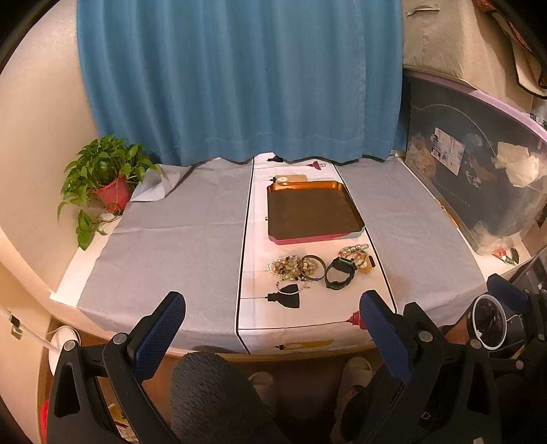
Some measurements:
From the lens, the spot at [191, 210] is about 64.1 cm away.
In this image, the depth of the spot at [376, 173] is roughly 73.4 cm.
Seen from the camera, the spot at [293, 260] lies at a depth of 46.0 cm.
